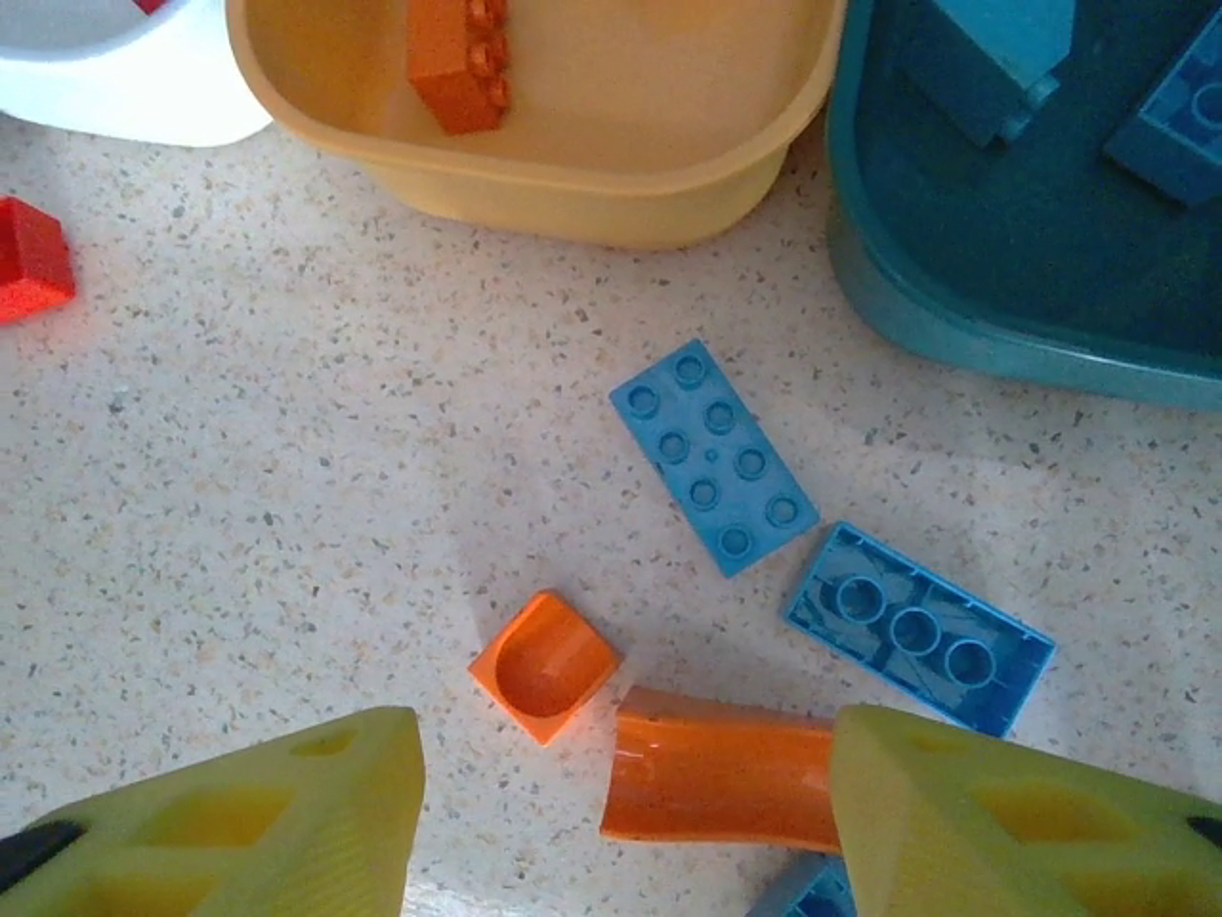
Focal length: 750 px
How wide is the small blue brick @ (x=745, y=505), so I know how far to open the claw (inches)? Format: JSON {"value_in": 1.2}
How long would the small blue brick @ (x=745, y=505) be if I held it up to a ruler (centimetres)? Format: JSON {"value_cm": 6.3}
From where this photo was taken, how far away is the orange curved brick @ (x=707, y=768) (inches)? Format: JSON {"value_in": 7.9}
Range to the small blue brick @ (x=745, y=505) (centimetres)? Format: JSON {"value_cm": 21.0}
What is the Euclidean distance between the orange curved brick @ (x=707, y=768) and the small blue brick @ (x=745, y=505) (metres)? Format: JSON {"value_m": 0.072}
